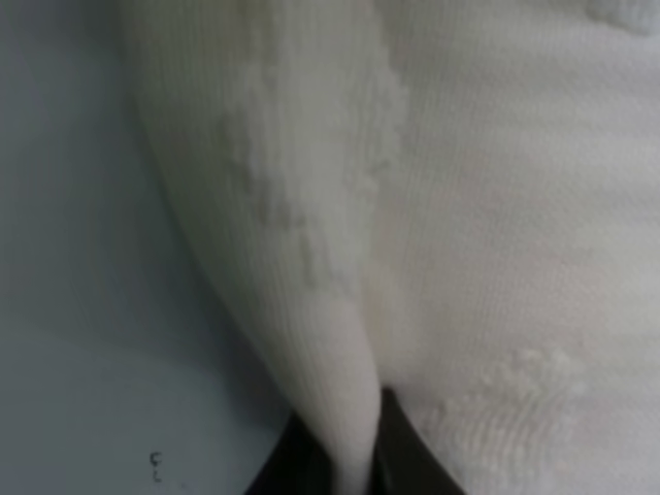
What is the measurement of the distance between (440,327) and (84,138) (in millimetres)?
64

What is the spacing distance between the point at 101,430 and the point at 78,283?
27mm

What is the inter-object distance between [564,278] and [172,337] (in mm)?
66

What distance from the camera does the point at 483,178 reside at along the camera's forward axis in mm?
98

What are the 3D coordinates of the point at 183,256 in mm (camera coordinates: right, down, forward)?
(-23, 1, 100)

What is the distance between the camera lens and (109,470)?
111 mm

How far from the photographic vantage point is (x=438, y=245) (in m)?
0.101

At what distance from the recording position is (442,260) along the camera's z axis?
10.1cm

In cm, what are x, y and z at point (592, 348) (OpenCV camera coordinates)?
(4.5, 1.6, 10.6)

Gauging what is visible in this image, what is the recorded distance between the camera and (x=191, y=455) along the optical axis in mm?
111

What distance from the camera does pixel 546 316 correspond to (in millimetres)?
104

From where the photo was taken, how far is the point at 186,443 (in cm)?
11.1

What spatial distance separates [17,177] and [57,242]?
11 mm

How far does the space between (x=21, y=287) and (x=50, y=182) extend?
0.018 meters

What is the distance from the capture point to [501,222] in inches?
3.93

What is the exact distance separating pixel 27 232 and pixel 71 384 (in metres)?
0.027

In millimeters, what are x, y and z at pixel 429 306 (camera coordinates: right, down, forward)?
(17, 9, 103)

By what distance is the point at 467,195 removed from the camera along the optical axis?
99 mm
